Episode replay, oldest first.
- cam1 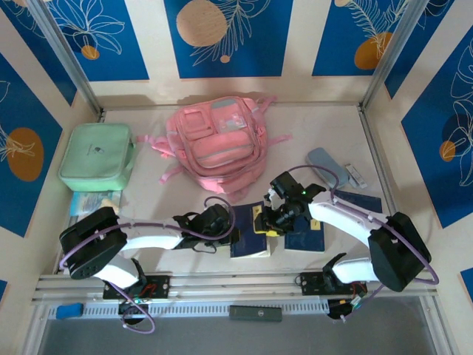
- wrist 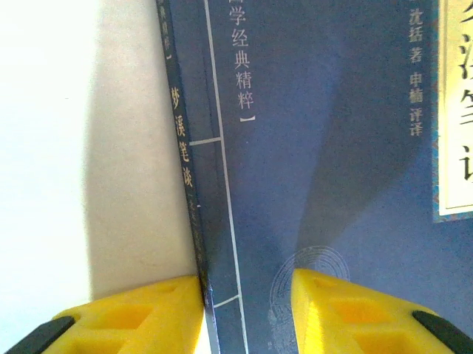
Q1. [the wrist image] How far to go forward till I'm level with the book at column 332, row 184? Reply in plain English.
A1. Around 1.4 cm forward.

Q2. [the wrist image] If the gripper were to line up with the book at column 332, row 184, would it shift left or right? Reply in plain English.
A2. Confirmed: right.

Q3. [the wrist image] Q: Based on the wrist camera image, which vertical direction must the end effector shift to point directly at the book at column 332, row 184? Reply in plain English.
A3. Up, as the camera sees it.

